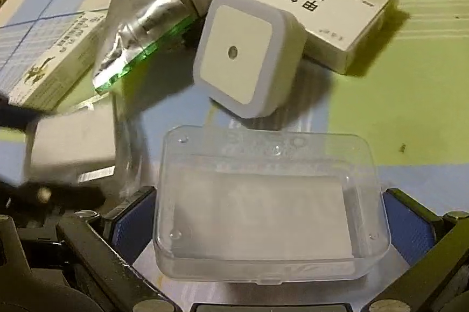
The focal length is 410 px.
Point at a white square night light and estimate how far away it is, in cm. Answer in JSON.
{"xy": [248, 54], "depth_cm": 22.2}
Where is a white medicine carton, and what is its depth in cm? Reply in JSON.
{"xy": [299, 0], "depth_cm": 26.2}
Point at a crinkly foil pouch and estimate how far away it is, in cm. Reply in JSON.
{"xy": [143, 24], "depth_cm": 25.2}
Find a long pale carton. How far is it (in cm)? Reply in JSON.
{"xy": [57, 59], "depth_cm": 30.2}
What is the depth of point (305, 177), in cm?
13.8
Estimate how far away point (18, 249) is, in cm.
6.6
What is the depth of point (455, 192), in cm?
18.5
